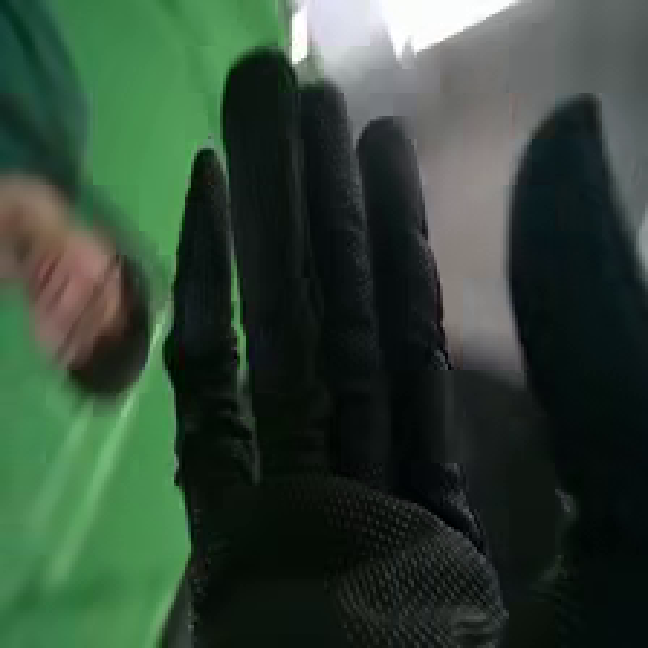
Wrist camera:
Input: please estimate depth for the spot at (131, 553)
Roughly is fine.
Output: 42in, roughly.
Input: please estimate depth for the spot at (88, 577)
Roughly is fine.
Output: 39in, roughly.
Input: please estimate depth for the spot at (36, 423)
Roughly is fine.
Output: 35in, roughly.
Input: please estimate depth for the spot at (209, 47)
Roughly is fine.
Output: 45in, roughly.
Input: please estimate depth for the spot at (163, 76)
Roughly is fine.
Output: 41in, roughly.
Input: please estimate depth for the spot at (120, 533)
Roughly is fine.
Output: 41in, roughly.
